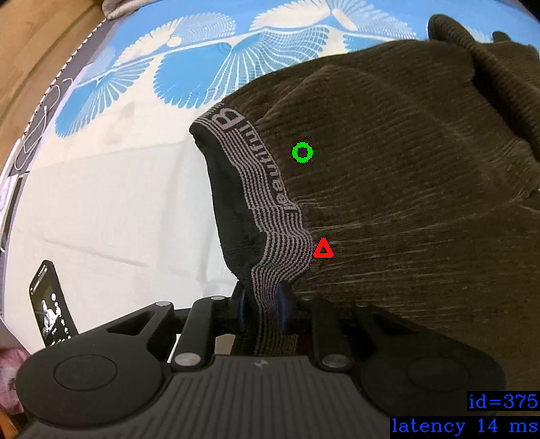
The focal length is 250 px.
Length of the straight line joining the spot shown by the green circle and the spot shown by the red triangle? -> My estimate is 64 millimeters.
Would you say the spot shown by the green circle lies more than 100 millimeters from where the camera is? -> yes
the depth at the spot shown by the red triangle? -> It's 154 millimeters away.
